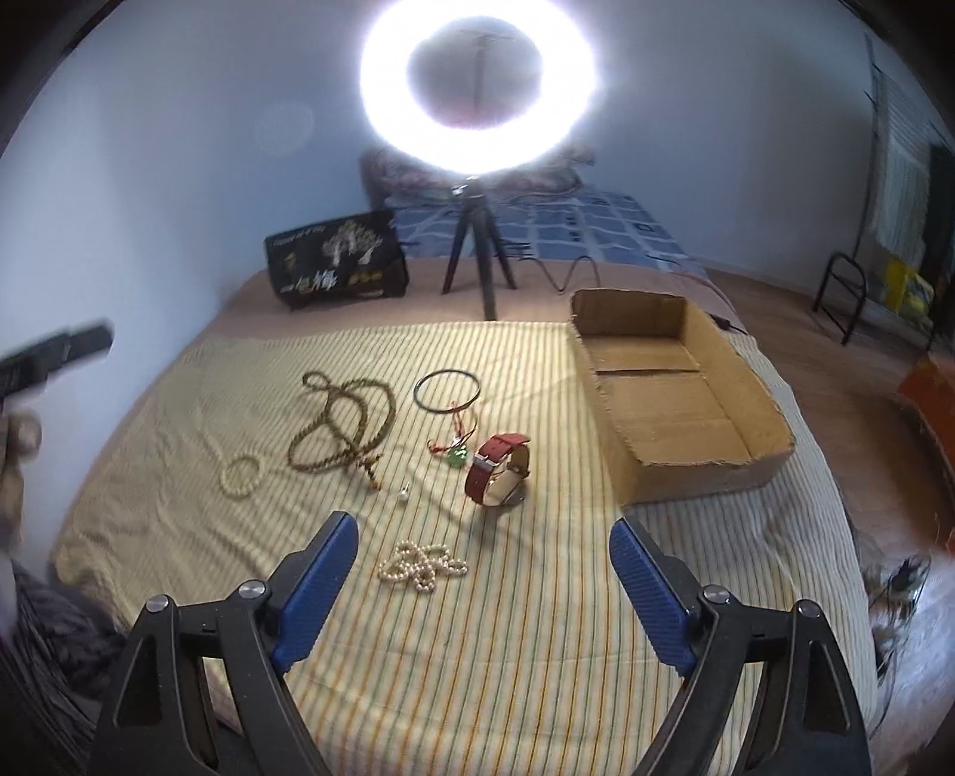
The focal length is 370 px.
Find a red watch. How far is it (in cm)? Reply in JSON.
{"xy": [485, 486], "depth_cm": 25.3}
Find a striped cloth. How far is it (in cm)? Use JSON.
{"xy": [525, 667], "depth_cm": 19.4}
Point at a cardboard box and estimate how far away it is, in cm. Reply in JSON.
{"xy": [687, 421], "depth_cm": 32.8}
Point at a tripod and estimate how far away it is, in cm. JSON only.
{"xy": [476, 216], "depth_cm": 44.3}
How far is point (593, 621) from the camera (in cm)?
21.2
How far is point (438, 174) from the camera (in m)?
1.048
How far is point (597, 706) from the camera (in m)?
0.168
